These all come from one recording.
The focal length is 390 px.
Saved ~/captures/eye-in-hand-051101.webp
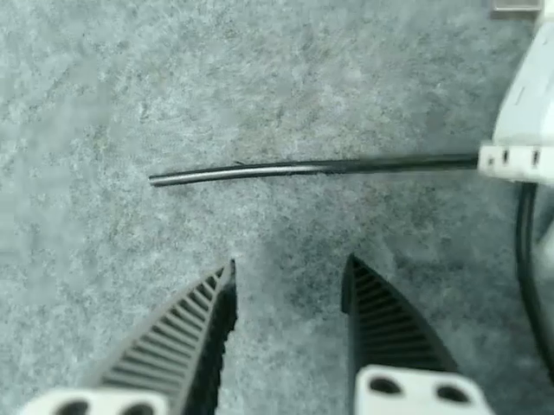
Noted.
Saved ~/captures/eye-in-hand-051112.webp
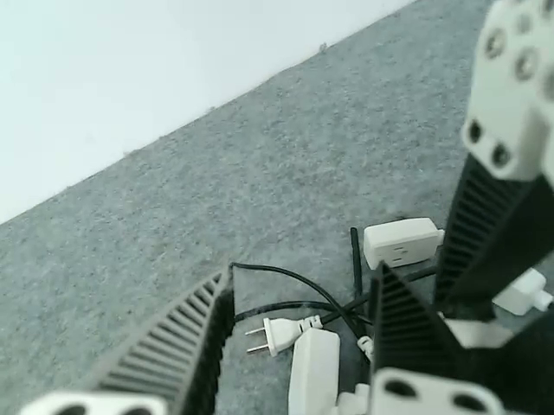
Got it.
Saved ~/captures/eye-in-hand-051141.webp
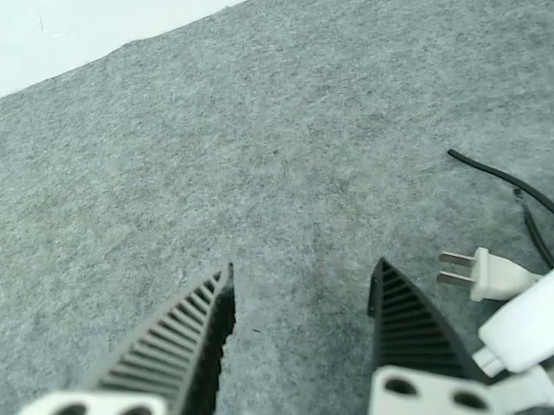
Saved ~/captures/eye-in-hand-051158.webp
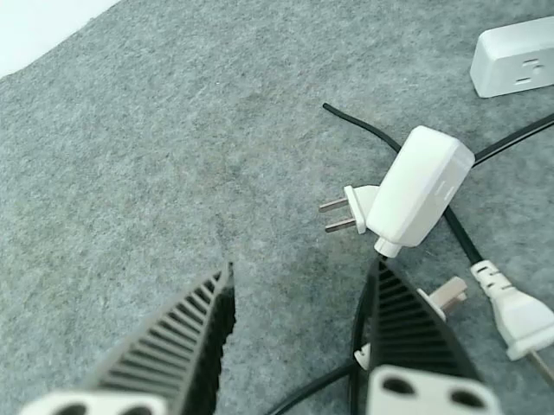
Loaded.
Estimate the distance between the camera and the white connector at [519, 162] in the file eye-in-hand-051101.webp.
10.5 centimeters

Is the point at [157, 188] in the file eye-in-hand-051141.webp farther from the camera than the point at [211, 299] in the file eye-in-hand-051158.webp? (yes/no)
Yes

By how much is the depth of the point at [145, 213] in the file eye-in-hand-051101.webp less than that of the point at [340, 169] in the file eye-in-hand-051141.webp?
5.5 centimeters

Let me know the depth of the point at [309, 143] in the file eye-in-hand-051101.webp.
14.6 centimeters

